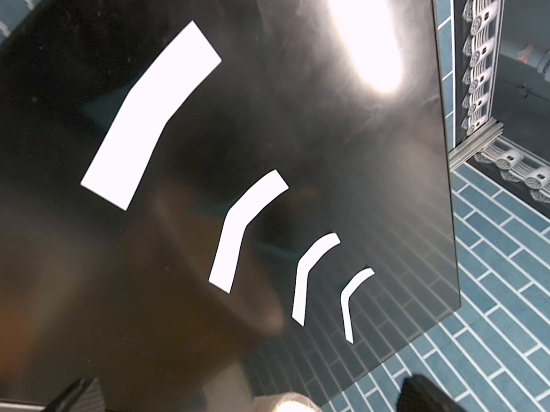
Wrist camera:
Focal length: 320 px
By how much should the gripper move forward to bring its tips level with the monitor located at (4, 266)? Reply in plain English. Along the gripper's pointing direction, the monitor located at (4, 266) lies ahead of the fingertips by 2.5 in.
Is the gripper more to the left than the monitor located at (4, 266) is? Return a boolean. False
